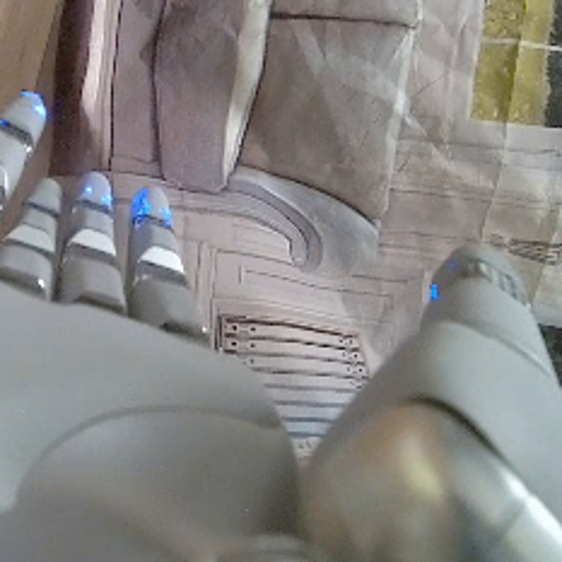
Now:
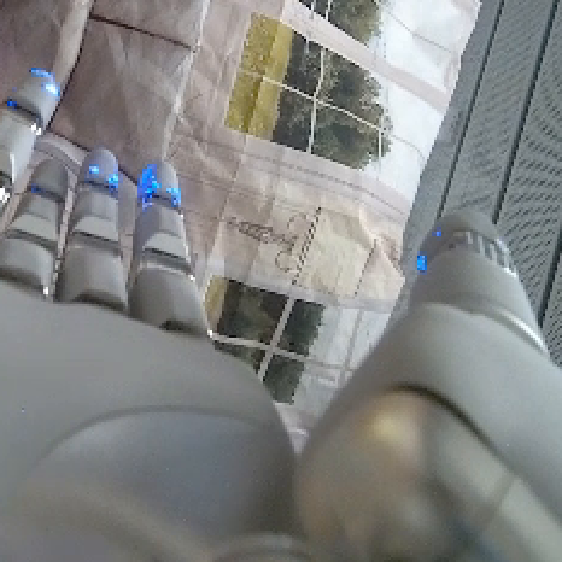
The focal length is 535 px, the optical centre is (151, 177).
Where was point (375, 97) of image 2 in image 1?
out of view
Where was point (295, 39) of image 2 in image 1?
out of view
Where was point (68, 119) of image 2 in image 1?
[259, 145]
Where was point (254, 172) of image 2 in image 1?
[525, 172]
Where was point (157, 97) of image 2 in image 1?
[372, 98]
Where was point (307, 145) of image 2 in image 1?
out of view
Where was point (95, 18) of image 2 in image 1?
[277, 16]
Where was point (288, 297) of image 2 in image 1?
out of view
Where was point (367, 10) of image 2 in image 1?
out of view
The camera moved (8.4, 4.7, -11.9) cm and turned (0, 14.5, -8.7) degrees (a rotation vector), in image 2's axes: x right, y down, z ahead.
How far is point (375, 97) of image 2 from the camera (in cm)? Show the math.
Match in image 1: out of view, so can't triangulate
Depth by eye: about 80.3 cm
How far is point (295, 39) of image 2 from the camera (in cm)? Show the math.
Match in image 1: out of view, so can't triangulate
Depth by eye: about 74.8 cm
